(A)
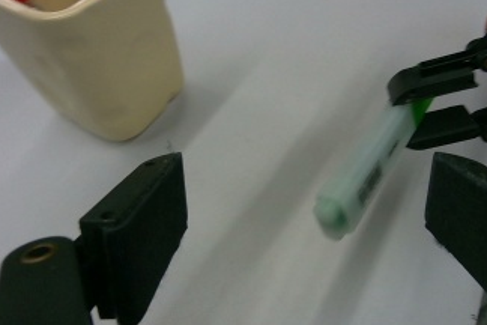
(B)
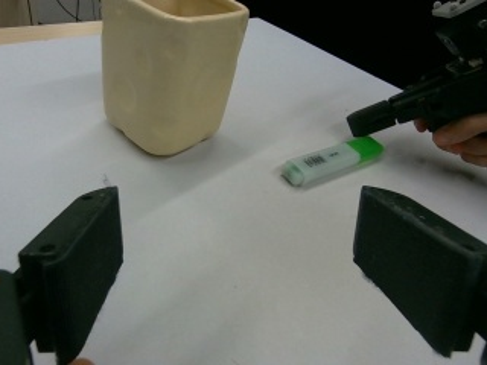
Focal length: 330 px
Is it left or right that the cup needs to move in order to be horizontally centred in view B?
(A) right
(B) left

(A)

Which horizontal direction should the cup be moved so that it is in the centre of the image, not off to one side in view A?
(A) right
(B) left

(A)

